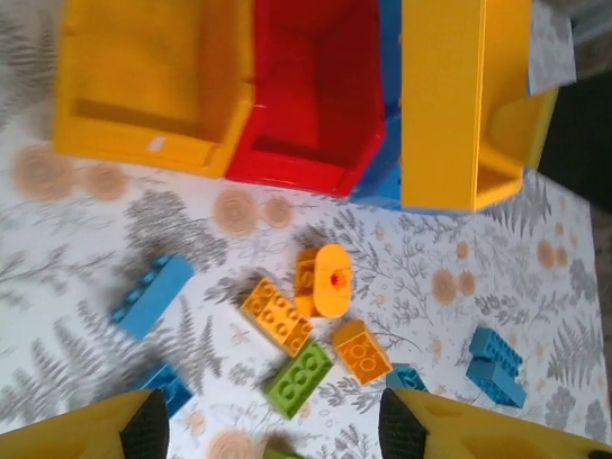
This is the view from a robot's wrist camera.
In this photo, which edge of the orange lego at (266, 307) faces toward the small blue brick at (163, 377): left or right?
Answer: Left
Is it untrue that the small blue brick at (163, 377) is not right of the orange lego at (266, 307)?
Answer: No
